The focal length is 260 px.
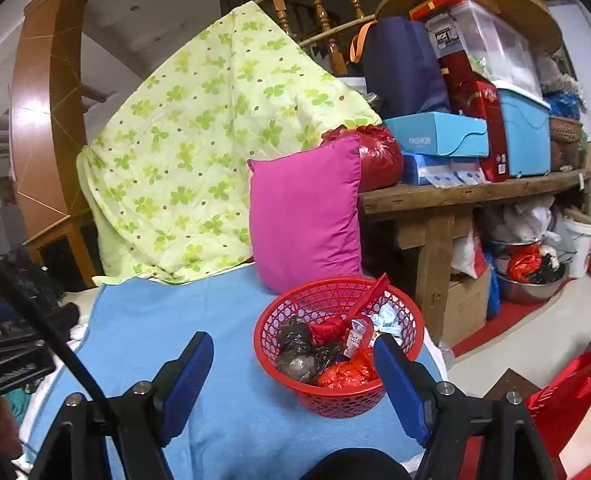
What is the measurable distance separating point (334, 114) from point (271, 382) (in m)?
0.729

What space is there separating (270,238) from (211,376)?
0.348 metres

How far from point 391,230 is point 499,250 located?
0.846 m

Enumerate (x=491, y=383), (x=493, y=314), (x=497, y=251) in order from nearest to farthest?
1. (x=491, y=383)
2. (x=493, y=314)
3. (x=497, y=251)

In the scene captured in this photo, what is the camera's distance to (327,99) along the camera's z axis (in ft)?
2.488

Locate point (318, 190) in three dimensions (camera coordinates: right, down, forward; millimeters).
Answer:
(46, -98, 505)

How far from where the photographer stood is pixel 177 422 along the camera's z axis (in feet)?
0.234

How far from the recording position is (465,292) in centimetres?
77.8

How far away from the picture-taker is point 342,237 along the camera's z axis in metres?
0.503

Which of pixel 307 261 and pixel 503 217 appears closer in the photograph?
pixel 307 261

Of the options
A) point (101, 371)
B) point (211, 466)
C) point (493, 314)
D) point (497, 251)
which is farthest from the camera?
point (497, 251)

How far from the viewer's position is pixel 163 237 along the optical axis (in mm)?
1106

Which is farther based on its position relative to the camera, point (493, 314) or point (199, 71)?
point (199, 71)

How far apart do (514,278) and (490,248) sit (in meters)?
0.194

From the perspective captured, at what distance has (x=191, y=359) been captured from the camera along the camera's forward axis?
0.314ft

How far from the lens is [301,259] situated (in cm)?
55.1

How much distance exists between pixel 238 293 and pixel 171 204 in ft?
2.208

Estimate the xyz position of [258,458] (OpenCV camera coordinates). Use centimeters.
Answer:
(-5.2, 30.7, 26.8)

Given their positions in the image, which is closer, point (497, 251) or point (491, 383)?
point (491, 383)

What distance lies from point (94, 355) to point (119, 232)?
65.8cm

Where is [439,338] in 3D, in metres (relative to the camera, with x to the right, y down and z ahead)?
(0.490, 0.320, 0.732)

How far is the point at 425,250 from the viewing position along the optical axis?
63.0 cm

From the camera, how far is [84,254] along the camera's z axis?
99.9 cm
